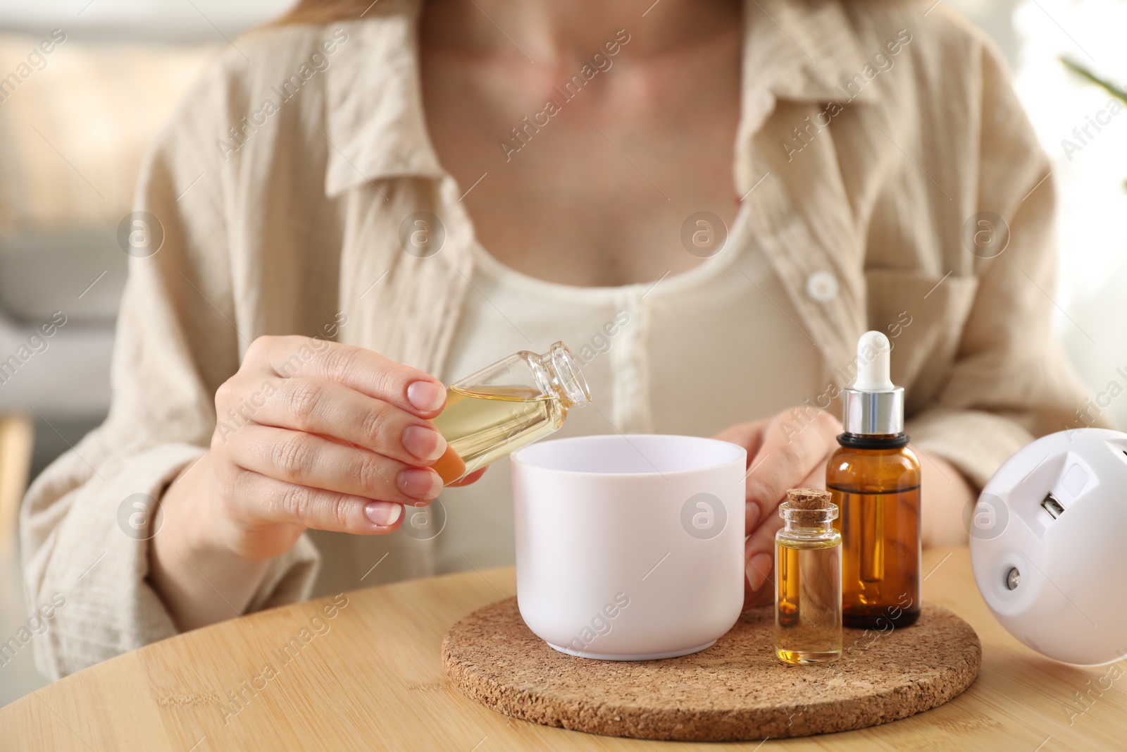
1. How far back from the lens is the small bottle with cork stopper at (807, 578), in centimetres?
48.5 centimetres
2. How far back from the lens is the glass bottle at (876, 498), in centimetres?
51.5 centimetres
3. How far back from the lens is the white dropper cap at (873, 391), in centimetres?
49.8 centimetres
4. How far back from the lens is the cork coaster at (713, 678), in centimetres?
47.1 centimetres
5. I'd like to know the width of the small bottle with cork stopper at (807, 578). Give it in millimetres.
22 millimetres
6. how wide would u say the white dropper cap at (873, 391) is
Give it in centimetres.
2.1 centimetres
